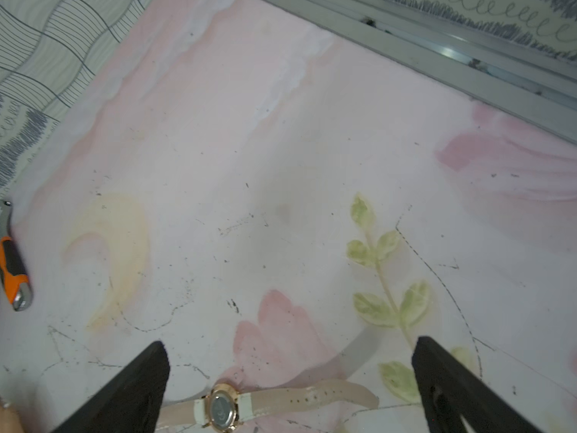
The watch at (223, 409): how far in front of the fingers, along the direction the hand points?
About 5.3 centimeters
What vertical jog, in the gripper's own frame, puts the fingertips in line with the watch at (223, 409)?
Down by 13.6 centimeters
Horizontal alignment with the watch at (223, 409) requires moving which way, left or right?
Left
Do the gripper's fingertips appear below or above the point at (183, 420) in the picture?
Above
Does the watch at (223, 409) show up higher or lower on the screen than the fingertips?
Lower
